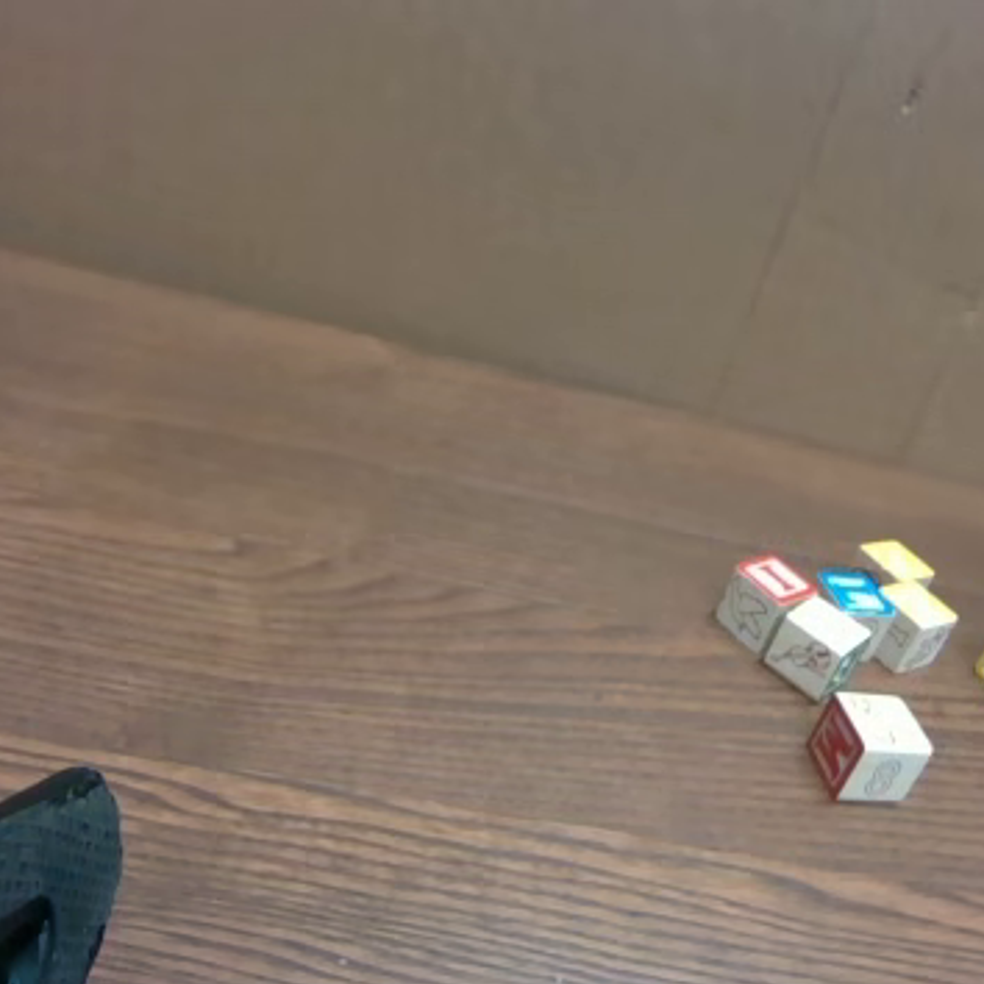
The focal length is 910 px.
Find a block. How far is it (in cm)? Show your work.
Location: (865, 746)
Endpoints: (810, 746), (929, 746)
Apparent span = 929 − 810 = 119 px
True span ≈ 4.5 cm
Distance = focal length × true span ÷ apparent span = 910 × 4.5 ÷ 119 = 34.4 cm
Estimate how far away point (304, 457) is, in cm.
45.8
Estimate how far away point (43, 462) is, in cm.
39.6
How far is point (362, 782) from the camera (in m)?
0.298
